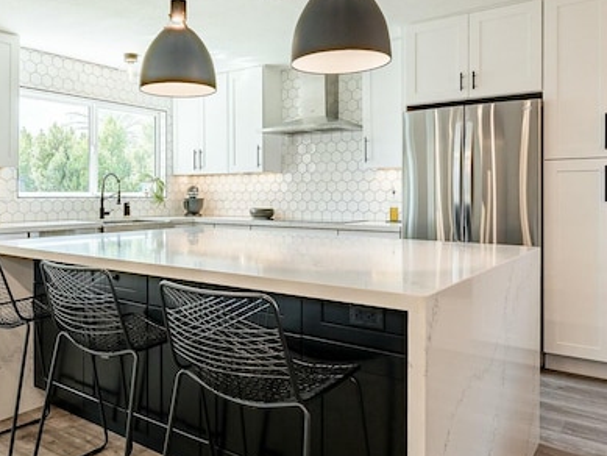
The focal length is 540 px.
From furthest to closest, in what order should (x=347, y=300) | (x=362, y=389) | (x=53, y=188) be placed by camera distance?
(x=53, y=188)
(x=362, y=389)
(x=347, y=300)

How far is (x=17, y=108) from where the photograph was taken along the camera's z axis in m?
4.12

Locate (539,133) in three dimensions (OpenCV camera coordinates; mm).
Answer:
(1507, -620, 3718)

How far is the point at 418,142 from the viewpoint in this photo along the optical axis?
408cm

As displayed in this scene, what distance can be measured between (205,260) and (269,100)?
3.66 meters

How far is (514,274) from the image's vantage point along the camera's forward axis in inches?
81.9

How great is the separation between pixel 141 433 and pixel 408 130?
2814 mm

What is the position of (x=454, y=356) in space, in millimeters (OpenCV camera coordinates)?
(395, 340, 1535)

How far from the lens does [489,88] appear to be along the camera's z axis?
3.89m

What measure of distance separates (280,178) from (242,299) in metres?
4.31

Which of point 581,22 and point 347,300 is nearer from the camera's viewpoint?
point 347,300

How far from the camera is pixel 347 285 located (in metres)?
1.46

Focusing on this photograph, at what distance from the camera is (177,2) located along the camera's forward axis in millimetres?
2531

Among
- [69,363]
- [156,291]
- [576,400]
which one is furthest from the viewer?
[576,400]

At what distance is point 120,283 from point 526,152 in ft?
8.99

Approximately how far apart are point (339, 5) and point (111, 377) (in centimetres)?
192

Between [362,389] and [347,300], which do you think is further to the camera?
[362,389]

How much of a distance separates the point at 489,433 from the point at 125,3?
3253 mm

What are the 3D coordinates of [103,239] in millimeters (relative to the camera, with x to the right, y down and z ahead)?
(-1079, 65, 2824)

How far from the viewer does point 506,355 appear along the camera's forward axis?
2039mm

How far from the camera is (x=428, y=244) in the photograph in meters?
2.67

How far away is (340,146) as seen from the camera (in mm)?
5267
